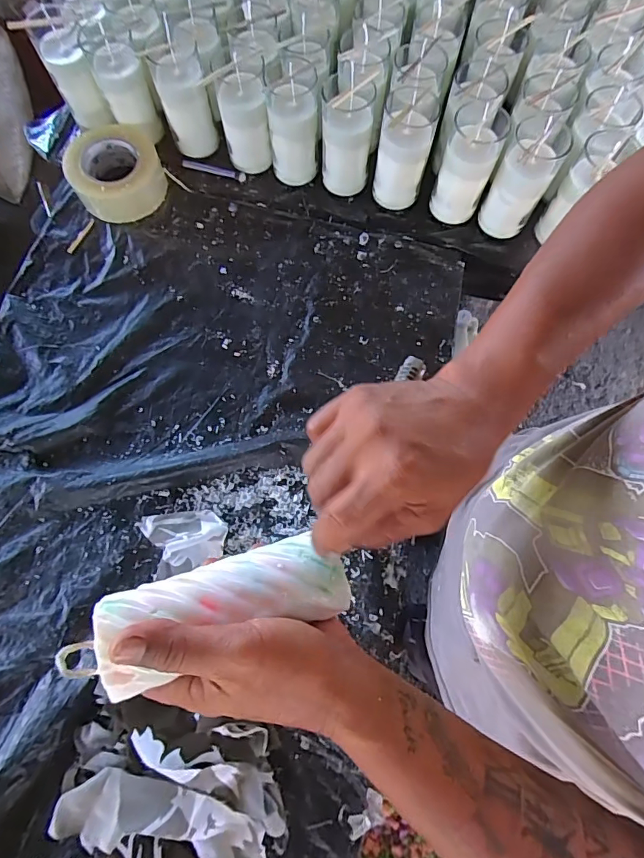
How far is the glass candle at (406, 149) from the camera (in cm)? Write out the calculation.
Edges: (417, 87), (390, 211)
True size ≈ 16.8 cm
Size in pixels = √((417 - 390)² + (211 - 87)²) = 127 px
Focal length ≈ 450 px
Depth = focal length · true size / size in pixels = 450 · 16.8 / 127 = 59.5 cm
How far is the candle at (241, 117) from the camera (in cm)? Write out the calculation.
Edges: (237, 71), (251, 175)
True size ≈ 14.4 cm
Size in pixels = √((251 - 237)² + (175 - 71)²) = 105 px
Depth = focal length · true size / size in pixels = 450 · 14.4 / 105 = 61.7 cm
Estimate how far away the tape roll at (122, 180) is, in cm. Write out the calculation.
Edges: (63, 174), (165, 174)
True size ≈ 14.7 cm
Size in pixels = 165 - 63 = 102 px
Depth = focal length · true size / size in pixels = 450 · 14.7 / 102 = 64.9 cm
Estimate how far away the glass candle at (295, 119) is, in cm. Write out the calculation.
Edges: (288, 75), (299, 187)
True size ≈ 15.2 cm
Size in pixels = √((299 - 288)² + (187 - 75)²) = 113 px
Depth = focal length · true size / size in pixels = 450 · 15.2 / 113 = 60.5 cm
